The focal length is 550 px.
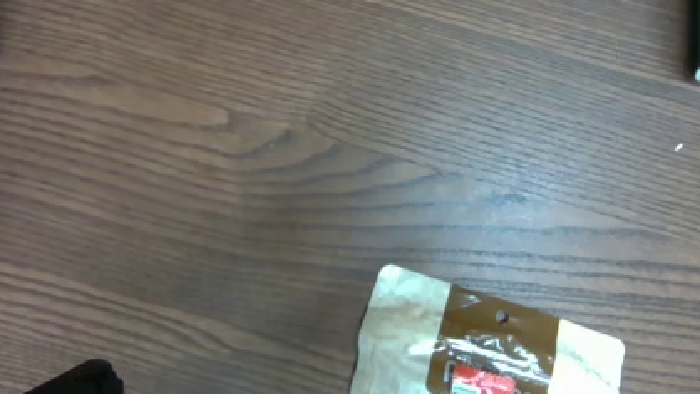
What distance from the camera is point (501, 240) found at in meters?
0.32

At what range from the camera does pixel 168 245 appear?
341 millimetres

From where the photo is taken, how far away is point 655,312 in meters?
0.31

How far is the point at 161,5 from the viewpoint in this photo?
349 mm

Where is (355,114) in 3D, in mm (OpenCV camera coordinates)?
(5, -50, 335)

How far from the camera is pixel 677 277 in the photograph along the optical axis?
314mm

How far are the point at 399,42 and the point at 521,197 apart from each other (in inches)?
4.77

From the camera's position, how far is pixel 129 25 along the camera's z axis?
1.149 feet

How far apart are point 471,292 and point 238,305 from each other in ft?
0.46

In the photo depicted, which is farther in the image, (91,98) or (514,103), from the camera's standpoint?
(91,98)

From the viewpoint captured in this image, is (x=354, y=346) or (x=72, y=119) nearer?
(x=354, y=346)

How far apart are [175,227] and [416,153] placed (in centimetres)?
15.3

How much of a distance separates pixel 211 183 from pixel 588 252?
0.23 meters

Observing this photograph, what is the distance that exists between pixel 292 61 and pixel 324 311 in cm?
15.4

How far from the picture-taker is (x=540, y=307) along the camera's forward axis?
12.62 inches

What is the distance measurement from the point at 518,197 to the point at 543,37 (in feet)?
0.33

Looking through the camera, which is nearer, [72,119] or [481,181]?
[481,181]

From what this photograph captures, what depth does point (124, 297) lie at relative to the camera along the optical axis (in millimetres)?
342

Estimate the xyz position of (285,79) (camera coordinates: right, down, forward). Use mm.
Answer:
(-38, -72, 340)

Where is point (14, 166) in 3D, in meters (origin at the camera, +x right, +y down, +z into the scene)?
(-0.203, -0.018, 0.352)

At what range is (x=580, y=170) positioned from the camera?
0.32 metres
